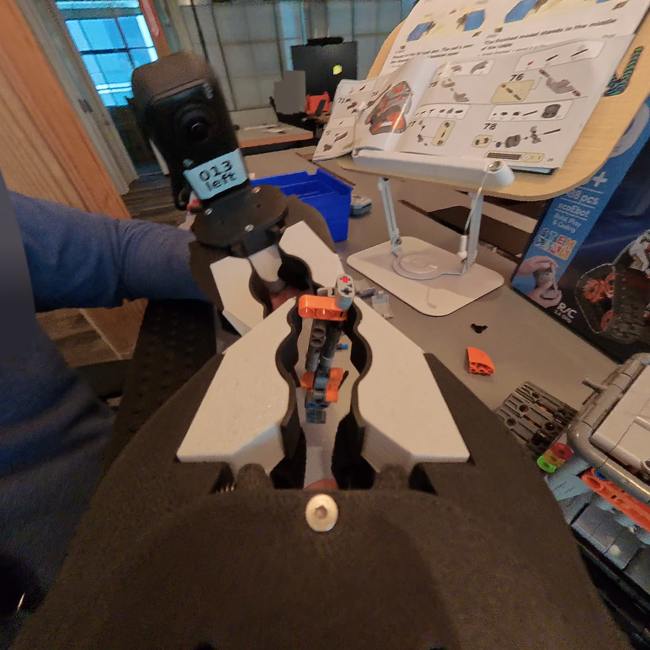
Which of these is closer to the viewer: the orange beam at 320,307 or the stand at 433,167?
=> orange beam
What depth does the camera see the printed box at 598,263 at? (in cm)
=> 29.6
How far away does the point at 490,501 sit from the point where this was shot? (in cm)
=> 5.5
